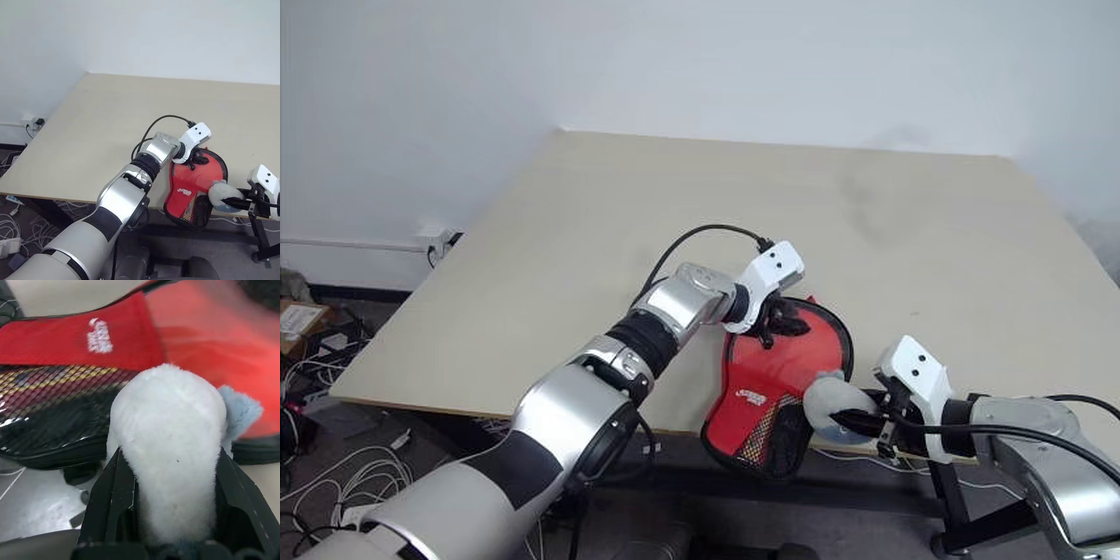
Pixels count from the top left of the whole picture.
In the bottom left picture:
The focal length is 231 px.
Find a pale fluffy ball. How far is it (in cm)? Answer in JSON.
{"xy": [167, 438], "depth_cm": 6.8}
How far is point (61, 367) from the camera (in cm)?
15.3
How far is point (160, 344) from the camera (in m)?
0.163
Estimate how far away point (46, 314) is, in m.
0.208
